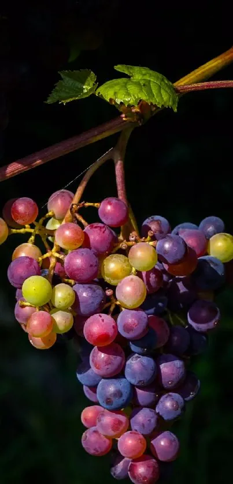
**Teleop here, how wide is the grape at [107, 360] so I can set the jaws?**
0.015 m

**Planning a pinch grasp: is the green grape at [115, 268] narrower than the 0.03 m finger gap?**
yes

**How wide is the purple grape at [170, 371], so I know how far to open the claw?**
0.015 m

